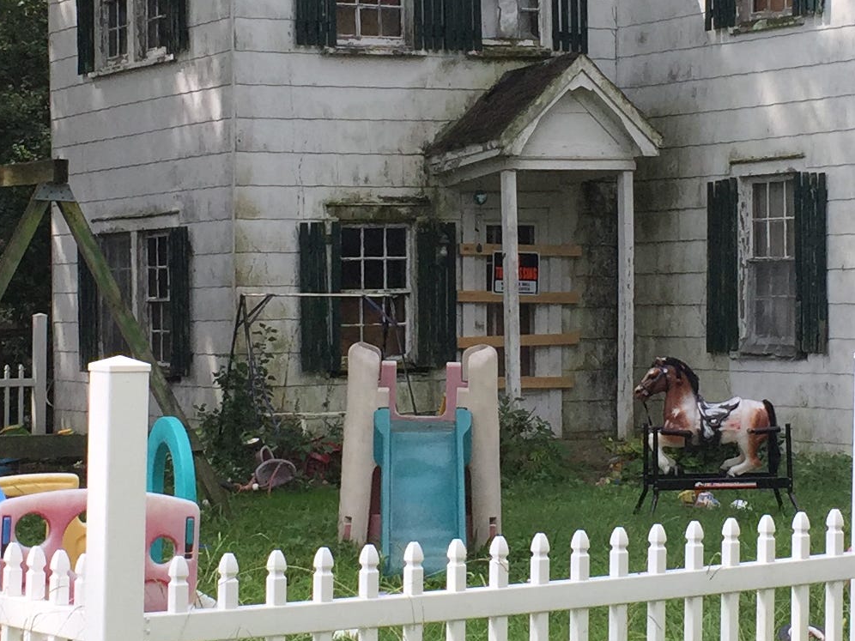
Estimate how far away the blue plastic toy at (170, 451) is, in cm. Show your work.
Opposite edges: (176, 417), (176, 496)
Actual span ≈ 29.9 cm
Span in the image = 496 - 417 = 79 px
Focal length ≈ 2180 px
Depth = focal length · actual span / span in the image = 2180 · 29.9 / 79 = 825.1 cm
